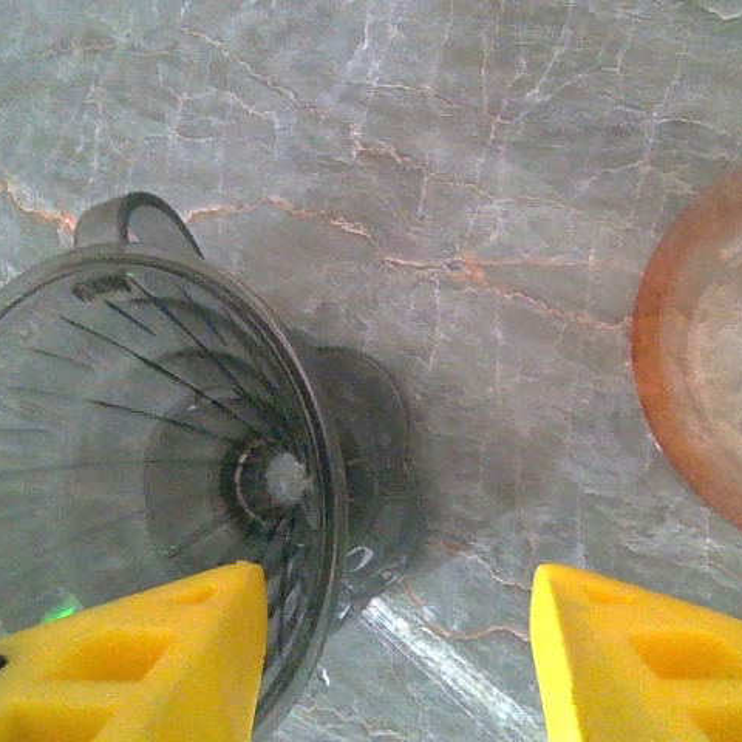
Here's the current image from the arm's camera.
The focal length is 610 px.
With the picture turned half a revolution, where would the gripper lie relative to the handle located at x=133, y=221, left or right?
Left.
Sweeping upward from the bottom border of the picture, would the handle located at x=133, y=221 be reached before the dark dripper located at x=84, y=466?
No.
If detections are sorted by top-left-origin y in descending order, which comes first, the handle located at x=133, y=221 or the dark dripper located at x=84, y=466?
The dark dripper.
